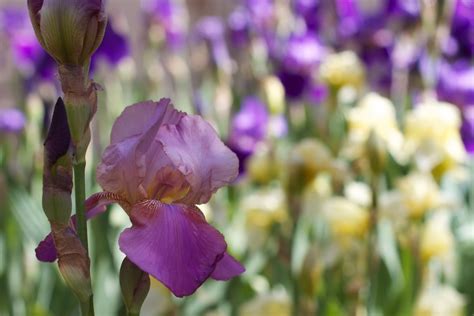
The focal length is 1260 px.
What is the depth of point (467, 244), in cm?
182.6
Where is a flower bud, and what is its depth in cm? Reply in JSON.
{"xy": [57, 168], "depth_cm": 81.4}
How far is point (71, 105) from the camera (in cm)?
81.4
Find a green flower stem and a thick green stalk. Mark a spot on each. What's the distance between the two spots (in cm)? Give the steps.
Green flower stem: at (373, 246), depth ≈ 158.3 cm
Thick green stalk: at (80, 202), depth ≈ 80.3 cm
Offset across the image ≈ 28.3 cm
Depth offset = 158.3 - 80.3 = 78.0 cm
Total distance = √(offset across the image² + depth offset²) = √(28.3² + 78.0²) = 83.0 cm
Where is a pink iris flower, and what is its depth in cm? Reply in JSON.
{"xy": [164, 195], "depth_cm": 87.2}
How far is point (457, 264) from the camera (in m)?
1.840
